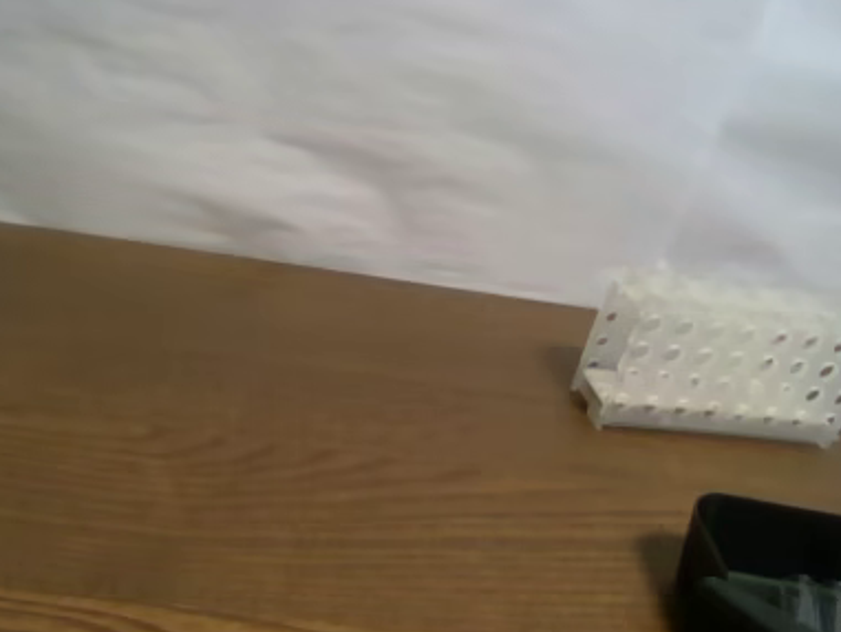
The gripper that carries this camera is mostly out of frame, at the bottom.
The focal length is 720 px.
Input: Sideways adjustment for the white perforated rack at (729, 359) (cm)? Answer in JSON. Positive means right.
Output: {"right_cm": 23.8}
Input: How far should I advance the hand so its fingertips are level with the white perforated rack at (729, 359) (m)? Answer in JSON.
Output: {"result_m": 0.355}
